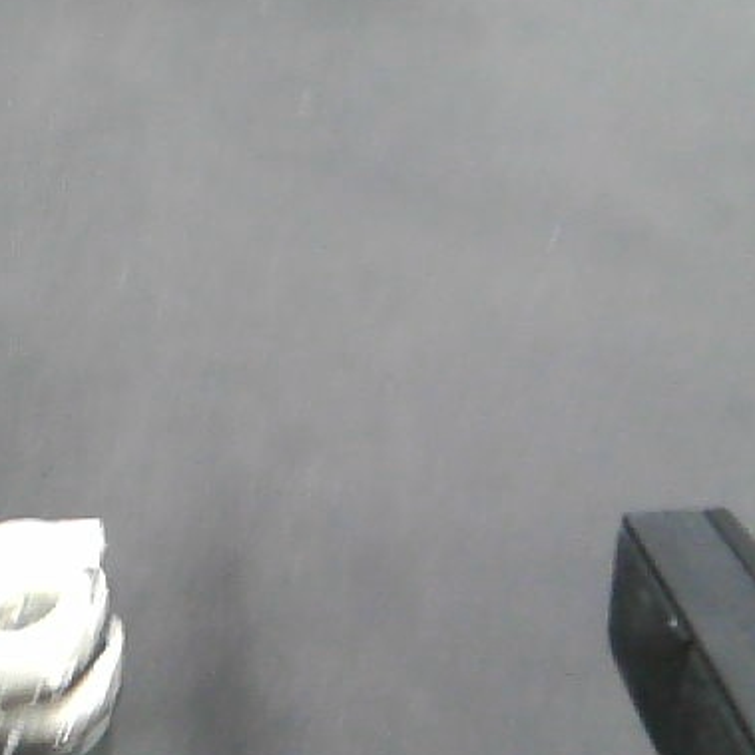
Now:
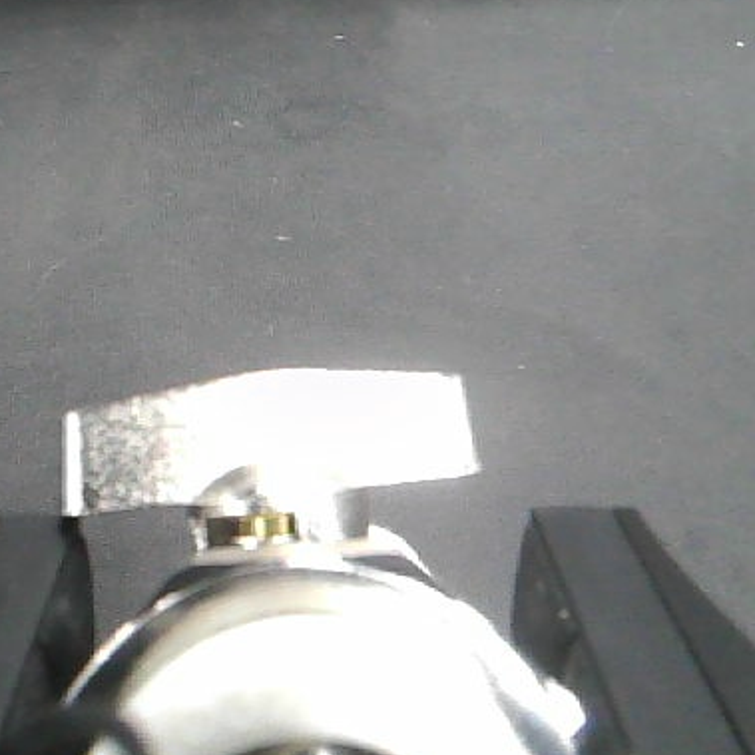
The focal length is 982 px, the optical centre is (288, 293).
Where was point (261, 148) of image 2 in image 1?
[288, 27]
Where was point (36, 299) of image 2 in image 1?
[42, 149]
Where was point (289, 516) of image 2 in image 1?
out of view
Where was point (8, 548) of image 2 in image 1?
on the gripper
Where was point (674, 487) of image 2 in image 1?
[714, 362]
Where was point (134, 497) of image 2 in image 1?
moved
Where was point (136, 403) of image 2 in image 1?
moved
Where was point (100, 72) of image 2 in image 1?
out of view
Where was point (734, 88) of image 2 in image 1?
out of view
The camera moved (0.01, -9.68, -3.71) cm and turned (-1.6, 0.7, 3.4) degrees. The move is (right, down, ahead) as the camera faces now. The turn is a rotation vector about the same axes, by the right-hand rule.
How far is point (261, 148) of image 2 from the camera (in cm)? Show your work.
Same point in image 1: (288, 27)
Lens distortion: small
Corrected for the turn = (288, 27) rotated by (1.6, -0.7, -3.4) degrees = (259, -2)
Disparity in y = -2 - 148 = -150 px
Pixels from centre = -2 - 293 = -295 px
Depth = (focal length * move down - pixels from centre * move ahead) / disparity = (982 * (-9.68) - (-295) * (-3.71)) / (-150) = (-9505.76 - 1094.45) / (-150) = -10600.21 / (-150) = 70.7 cm
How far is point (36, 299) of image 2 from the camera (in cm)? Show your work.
Same point in image 1: (42, 149)
Lens distortion: small
Corrected for the turn = (42, 149) rotated by (1.6, -0.7, -3.4) degrees = (19, 136)
Disparity in y = 136 - 299 = -163 px
Pixels from centre = 136 - 293 = -157 px
Depth = (focal length * move down - pixels from centre * move ahead) / disparity = (982 * (-9.68) - (-157) * (-3.71)) / (-163) = (-9505.76 - 582.47) / (-163) = -10088.23 / (-163) = 61.9 cm
